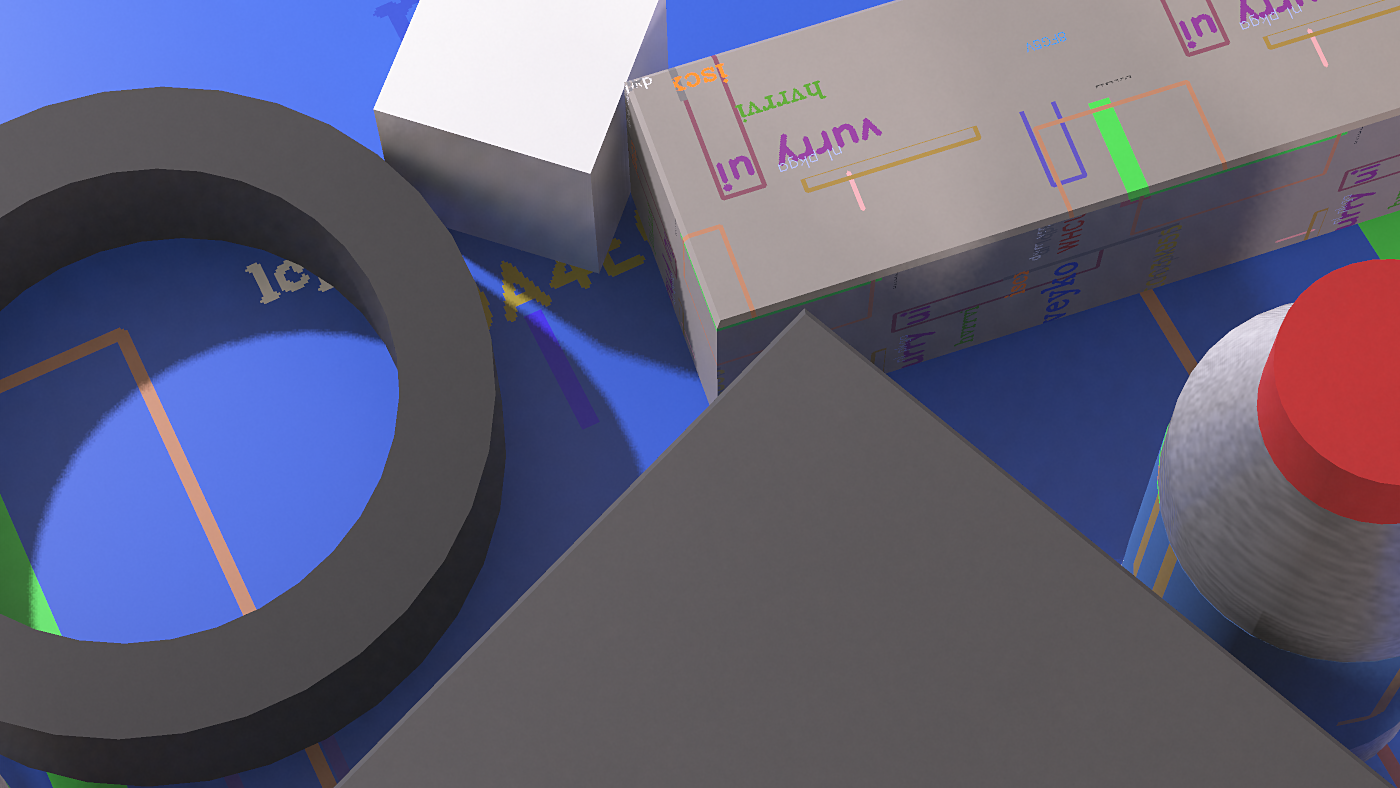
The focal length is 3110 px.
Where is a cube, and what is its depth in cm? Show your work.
Location: (521, 117)
Edges: (392, 64), (626, 135)
Size in pixels = √((626 − 392)² + (135 − 64)²) = 245 px
Physical size ≈ 3.7 cm
Depth = focal length × physical size / size in pixels = 3110 × 3.7 / 245 = 47.0 cm
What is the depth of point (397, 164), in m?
0.479
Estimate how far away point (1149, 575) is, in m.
0.427
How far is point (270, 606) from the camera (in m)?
0.445
